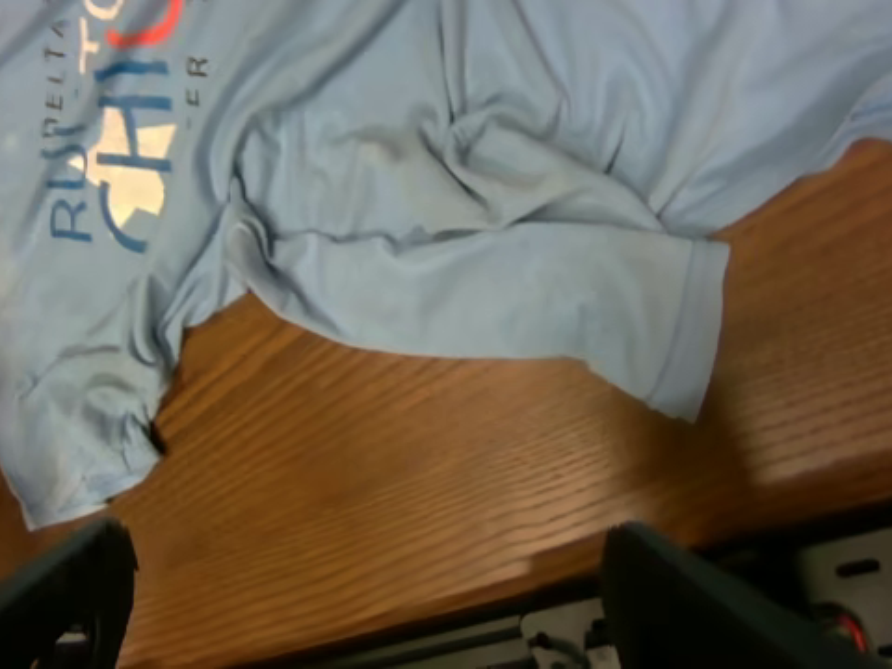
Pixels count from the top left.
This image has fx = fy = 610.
Getting the TCP in line with the T-shirt at 452,170 takes 42 mm right and 19 mm up.
The depth at the T-shirt at 452,170 is 305 mm.
